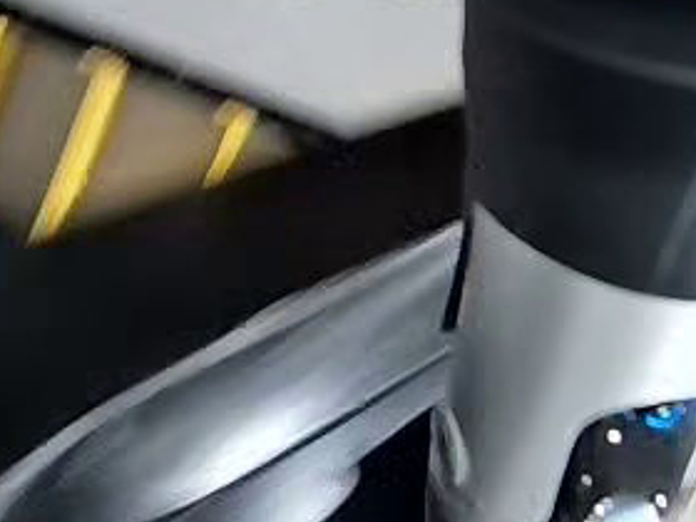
Which is farther away in this picture, the spot at column 8, row 396 or the spot at column 500, row 428? Tell me briefly. Answer: Probably the spot at column 8, row 396.
Give me the range from the camera to the spot at column 498, row 520. Tell me briefly. Answer: Close to 0.076 meters.
Which is closer: the spot at column 145, row 421, the spot at column 600, row 421? Answer in a sentence. Answer: The spot at column 600, row 421 is closest.
From the camera, how far is the spot at column 669, row 458? Tell me briefly. Answer: Estimated at 0.071 meters.
Estimate depth: the spot at column 471, row 249. Tell me briefly. Answer: Approximately 0.070 meters.
Not the pixel distance, the real one: how far is the spot at column 500, row 428 from the spot at column 498, row 520? Tell me briefly. Answer: roughly 0.009 meters
